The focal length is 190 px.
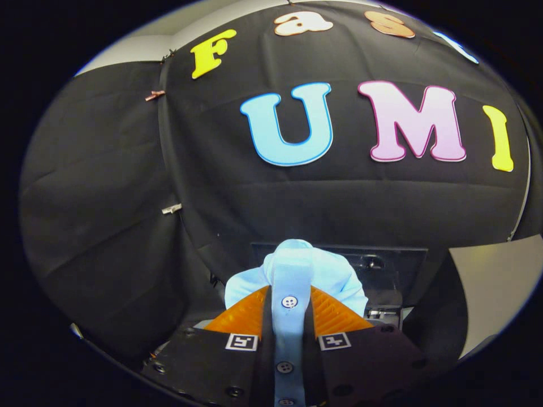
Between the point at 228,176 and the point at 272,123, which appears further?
the point at 228,176

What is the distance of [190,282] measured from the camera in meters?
0.95

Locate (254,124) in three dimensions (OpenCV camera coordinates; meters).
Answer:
(-0.065, -0.320, 0.600)

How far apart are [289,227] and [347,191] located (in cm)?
27.2

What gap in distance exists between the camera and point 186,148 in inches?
30.52

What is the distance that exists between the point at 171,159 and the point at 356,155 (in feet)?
2.70

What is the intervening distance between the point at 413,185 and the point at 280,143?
465mm

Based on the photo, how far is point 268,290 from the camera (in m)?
0.13

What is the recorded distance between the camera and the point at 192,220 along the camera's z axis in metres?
0.90

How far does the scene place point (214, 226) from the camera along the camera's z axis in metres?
0.90

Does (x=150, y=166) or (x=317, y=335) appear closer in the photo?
(x=317, y=335)

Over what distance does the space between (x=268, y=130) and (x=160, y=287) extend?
102.8 cm

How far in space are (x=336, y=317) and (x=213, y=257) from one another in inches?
39.28

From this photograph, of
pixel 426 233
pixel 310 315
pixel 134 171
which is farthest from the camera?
pixel 134 171

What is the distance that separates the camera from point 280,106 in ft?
1.77

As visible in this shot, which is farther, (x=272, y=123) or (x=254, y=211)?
(x=254, y=211)

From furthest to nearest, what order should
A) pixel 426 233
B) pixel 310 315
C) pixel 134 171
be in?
pixel 134 171
pixel 426 233
pixel 310 315

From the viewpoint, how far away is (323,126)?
51.2 cm

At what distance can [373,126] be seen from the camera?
1.460 ft

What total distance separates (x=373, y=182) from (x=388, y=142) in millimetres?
153

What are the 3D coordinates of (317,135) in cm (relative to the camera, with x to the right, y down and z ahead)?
(13.7, -24.7, 53.2)

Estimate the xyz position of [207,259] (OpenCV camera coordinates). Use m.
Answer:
(-0.368, 0.355, 0.965)

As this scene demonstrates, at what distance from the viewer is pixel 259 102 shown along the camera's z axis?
22.06 inches
